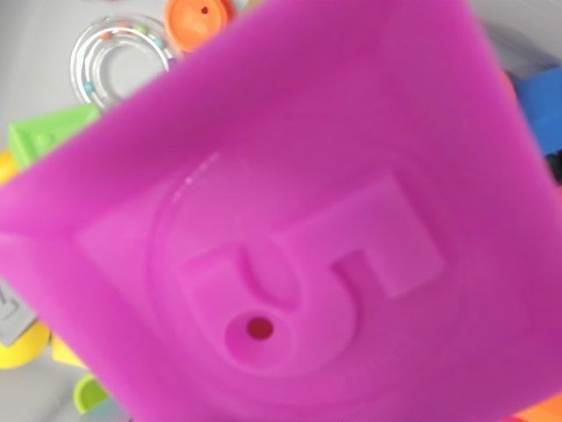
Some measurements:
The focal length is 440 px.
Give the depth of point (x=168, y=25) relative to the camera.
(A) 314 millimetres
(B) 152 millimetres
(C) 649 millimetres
(A) 314 millimetres
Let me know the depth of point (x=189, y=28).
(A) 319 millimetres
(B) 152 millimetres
(A) 319 millimetres
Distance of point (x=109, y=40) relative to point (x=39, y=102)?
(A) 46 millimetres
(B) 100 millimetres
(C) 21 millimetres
(B) 100 millimetres
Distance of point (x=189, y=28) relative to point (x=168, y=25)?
15 millimetres.
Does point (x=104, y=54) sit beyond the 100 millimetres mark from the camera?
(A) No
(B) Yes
(B) Yes
